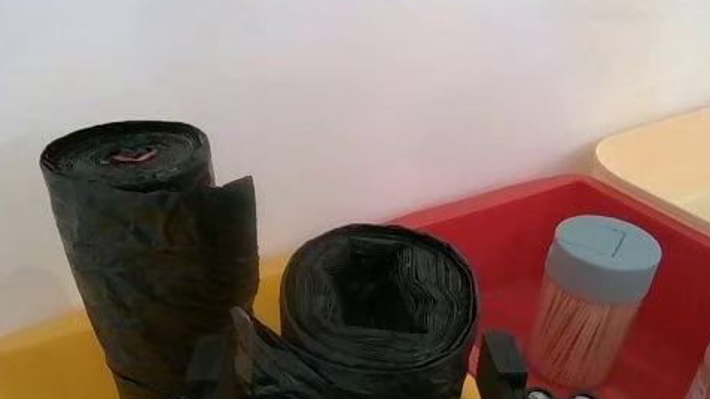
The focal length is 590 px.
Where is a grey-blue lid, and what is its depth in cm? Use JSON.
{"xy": [603, 259], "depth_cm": 26.9}
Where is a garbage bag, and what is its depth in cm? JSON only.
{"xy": [161, 244], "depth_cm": 15.6}
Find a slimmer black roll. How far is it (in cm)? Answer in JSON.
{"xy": [356, 389], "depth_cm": 11.3}
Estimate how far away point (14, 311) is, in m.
0.24
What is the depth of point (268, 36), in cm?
25.4
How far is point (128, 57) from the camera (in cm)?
22.6
